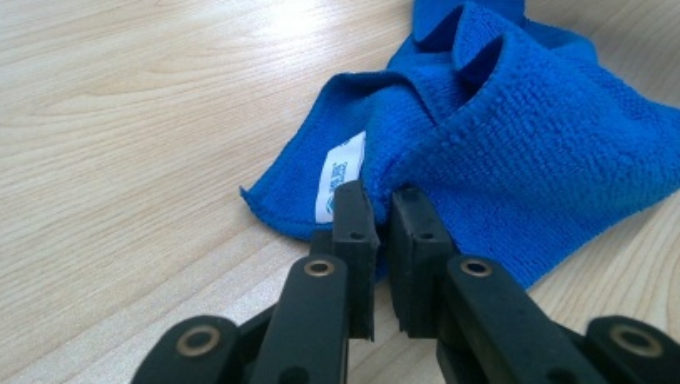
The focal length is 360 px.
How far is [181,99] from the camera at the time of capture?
0.562 feet

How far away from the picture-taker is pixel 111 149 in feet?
0.504

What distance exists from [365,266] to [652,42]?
0.275m

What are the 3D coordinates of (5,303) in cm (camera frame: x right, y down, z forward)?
(-11.1, 3.7, 11.9)

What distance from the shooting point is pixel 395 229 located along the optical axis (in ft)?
0.297

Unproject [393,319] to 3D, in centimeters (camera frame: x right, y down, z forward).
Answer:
(1.9, 4.5, 12.8)

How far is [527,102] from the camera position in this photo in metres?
0.102

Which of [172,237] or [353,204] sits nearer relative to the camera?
[353,204]

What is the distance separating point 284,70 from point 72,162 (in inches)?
4.10

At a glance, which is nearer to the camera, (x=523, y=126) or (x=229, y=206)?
(x=523, y=126)

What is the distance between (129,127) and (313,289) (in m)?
0.138

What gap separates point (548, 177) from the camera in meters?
0.124

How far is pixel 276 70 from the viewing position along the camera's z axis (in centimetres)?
18.7

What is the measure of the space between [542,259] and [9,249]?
18.6 cm

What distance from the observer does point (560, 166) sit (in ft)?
0.403

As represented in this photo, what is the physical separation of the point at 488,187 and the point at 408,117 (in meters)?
0.035

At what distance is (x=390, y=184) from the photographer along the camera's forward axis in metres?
0.104

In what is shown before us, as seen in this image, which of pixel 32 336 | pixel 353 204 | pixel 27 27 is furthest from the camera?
pixel 27 27

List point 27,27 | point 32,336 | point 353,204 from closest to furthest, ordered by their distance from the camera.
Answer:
point 353,204, point 32,336, point 27,27

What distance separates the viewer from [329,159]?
142 millimetres

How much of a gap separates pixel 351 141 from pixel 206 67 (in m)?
0.098

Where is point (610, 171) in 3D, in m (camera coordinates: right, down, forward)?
(0.094, -0.007, 0.125)

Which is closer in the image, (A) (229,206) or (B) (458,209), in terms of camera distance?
(B) (458,209)
